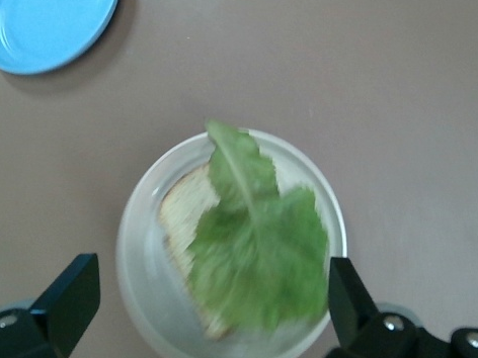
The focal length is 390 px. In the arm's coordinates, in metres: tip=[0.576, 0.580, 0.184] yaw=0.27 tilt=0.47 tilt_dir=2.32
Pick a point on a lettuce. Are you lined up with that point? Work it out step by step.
Lettuce: pixel (257, 250)
Going straight down, the gripper lands at: (264, 257)
Gap right in the image ≈ -0.004 m
Gap up in the image ≈ 0.004 m
Image right, in the arm's axes = (cos(yaw), sin(yaw)) = (cos(0.27), sin(0.27)) = (0.964, 0.267)
Image up, in the arm's axes = (-sin(yaw), cos(yaw)) = (-0.267, 0.964)
Move = gap right * image right + gap up * image up = -0.004 * (0.964, 0.267) + 0.004 * (-0.267, 0.964) = (-0.005, 0.003) m
Target = tip + move = (0.576, 0.580) + (-0.005, 0.003) = (0.571, 0.583) m
Length of the move = sqrt((-0.005)^2 + 0.003^2) = 0.006 m
Lined up (within 0.02 m)? 0.006 < 0.02, so yes
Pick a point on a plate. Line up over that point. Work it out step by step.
Plate: pixel (135, 254)
Going straight down, the gripper lands at: (264, 257)
Gap right in the image ≈ -0.130 m
Gap up in the image ≈ 0.002 m
Image right, in the arm's axes = (cos(yaw), sin(yaw)) = (cos(0.27), sin(0.27)) = (0.964, 0.267)
Image up, in the arm's axes = (-sin(yaw), cos(yaw)) = (-0.267, 0.964)
Move = gap right * image right + gap up * image up = -0.130 * (0.964, 0.267) + 0.002 * (-0.267, 0.964) = (-0.126, -0.033) m
Target = tip + move = (0.576, 0.580) + (-0.126, -0.033) = (0.450, 0.547) m
Length of the move = sqrt((-0.126)^2 + (-0.033)^2) = 0.130 m
Lined up before the move (within 0.02 m)? 0.130 >= 0.02, so no
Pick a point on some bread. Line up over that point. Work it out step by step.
Bread: pixel (179, 212)
Going straight down, the gripper lands at: (264, 257)
Gap right in the image ≈ -0.089 m
Gap up in the image ≈ 0.037 m
Image right, in the arm's axes = (cos(yaw), sin(yaw)) = (cos(0.27), sin(0.27)) = (0.964, 0.267)
Image up, in the arm's axes = (-sin(yaw), cos(yaw)) = (-0.267, 0.964)
Move = gap right * image right + gap up * image up = -0.089 * (0.964, 0.267) + 0.037 * (-0.267, 0.964) = (-0.096, 0.012) m
Target = tip + move = (0.576, 0.580) + (-0.096, 0.012) = (0.480, 0.592) m
Length of the move = sqrt((-0.096)^2 + 0.012^2) = 0.097 m
Lined up before the move (within 0.02 m)? 0.097 >= 0.02, so no
